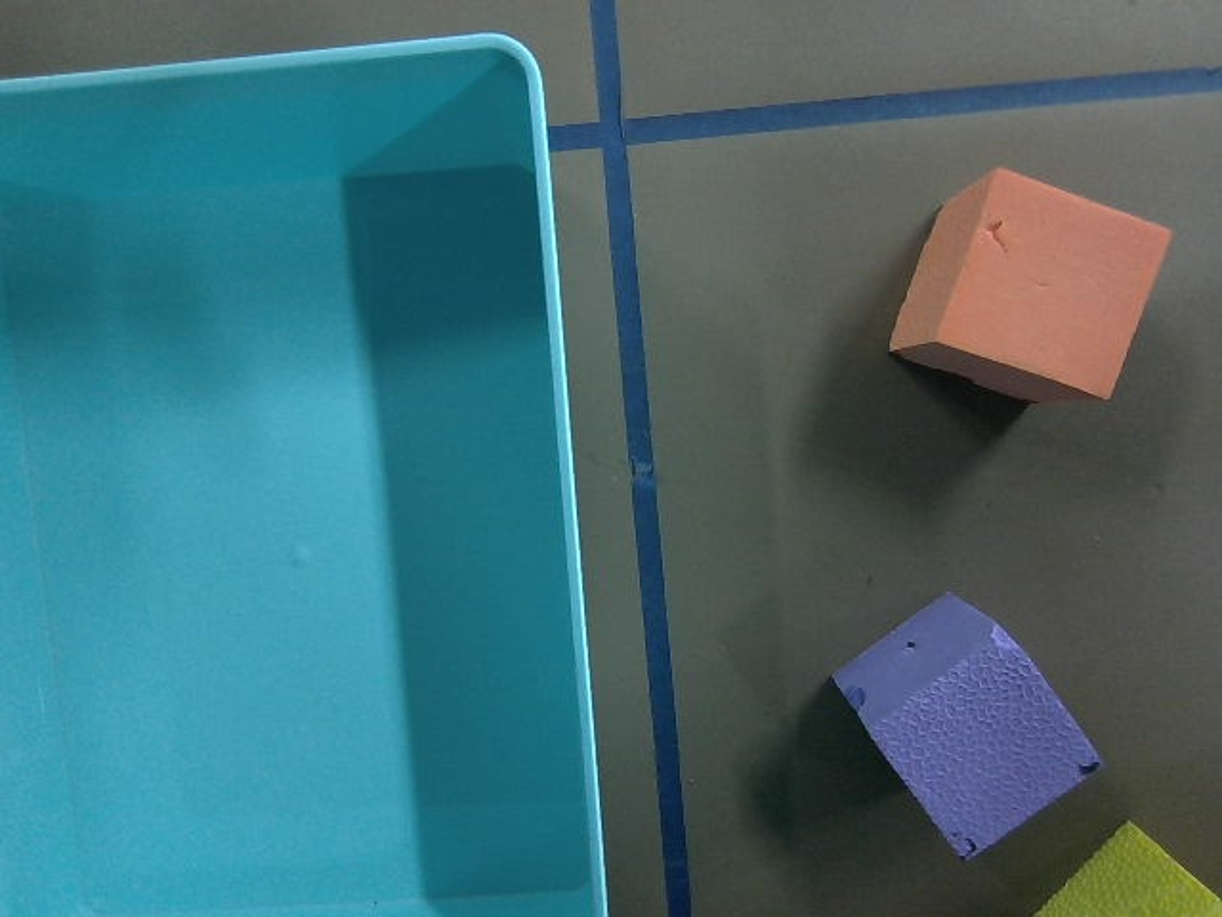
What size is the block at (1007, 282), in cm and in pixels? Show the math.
Actual size ≈ 8.1 cm
Edge pixels: (922, 251), (1135, 329)
Apparent size = sqrt((1135 - 922)^2 + (329 - 251)^2) = 227 px
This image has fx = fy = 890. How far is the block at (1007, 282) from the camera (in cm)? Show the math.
Depth = focal length * actual size / apparent size = 890 * 8.1 / 227 = 31.8 cm
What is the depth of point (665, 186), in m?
0.352
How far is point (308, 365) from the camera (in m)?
0.359
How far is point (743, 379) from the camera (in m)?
0.358
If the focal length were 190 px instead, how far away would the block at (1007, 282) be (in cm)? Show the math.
Depth = focal length * actual size / apparent size = 190 * 8.1 / 227 = 6.8 cm
